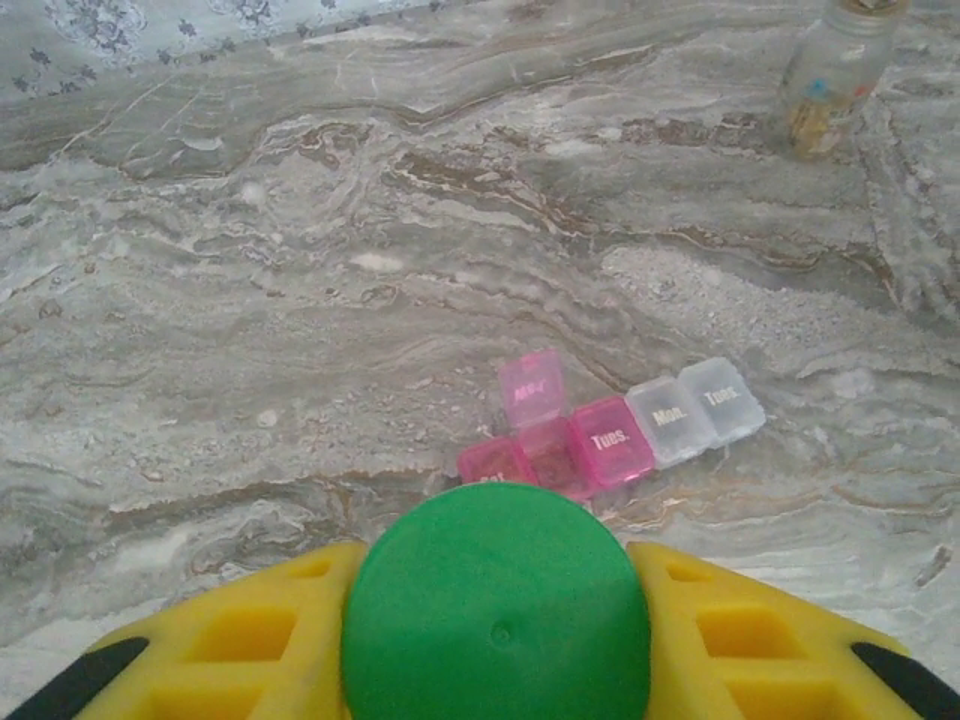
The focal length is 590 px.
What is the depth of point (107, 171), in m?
0.414
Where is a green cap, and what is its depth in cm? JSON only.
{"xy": [498, 606], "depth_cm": 7.2}
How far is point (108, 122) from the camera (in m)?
0.442
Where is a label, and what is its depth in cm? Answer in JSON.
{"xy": [662, 416], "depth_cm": 27.6}
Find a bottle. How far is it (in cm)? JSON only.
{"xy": [842, 56], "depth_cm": 32.7}
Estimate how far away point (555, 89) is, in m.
0.436
